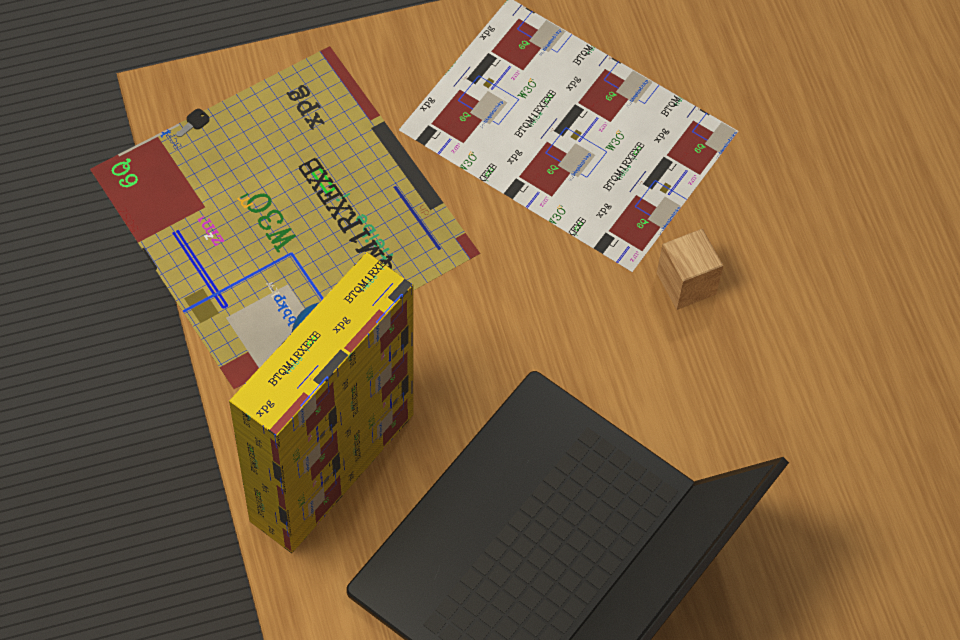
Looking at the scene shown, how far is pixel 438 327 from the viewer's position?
233.6cm

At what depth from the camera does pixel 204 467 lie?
2.939m

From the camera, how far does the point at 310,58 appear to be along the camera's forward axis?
2.480 metres

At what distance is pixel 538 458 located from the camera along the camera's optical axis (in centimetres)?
225.9

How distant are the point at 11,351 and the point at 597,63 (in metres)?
0.962

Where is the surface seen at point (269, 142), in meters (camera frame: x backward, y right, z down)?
(-2.430, -0.223, -0.188)

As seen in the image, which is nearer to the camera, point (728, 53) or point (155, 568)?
point (728, 53)

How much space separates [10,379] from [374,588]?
962 millimetres

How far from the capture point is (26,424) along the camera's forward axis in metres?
2.960

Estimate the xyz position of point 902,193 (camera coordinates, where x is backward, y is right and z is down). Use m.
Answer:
(-2.422, 0.447, -0.134)

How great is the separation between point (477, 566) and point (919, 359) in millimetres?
508

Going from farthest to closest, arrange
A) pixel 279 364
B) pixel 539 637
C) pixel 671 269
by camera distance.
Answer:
pixel 671 269, pixel 539 637, pixel 279 364

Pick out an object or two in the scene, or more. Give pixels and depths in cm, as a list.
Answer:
- block [689,269]: 230.0 cm

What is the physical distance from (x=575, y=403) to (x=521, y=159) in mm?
295

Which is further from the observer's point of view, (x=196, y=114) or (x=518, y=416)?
(x=196, y=114)

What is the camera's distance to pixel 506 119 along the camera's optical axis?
2.451 m

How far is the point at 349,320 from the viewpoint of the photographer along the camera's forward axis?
6.638 feet

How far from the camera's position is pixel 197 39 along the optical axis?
323.7 cm
